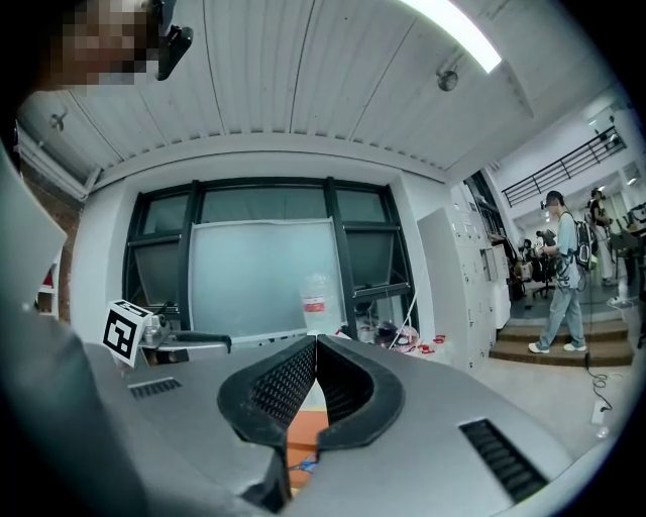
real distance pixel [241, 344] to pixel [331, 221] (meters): 1.6
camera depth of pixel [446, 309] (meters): 1.3
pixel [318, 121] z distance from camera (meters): 1.3
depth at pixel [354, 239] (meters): 1.8
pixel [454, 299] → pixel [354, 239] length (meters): 1.3
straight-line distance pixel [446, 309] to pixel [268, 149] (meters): 2.5
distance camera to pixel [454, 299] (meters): 1.2
